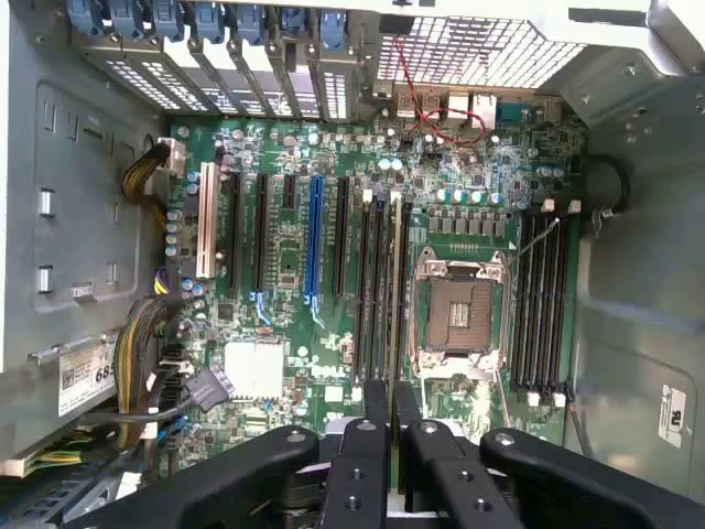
Give me the depth of the point at (340, 343). In centimeters, please.
=> 34.0 centimeters
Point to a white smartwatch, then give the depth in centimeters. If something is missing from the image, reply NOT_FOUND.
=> NOT_FOUND
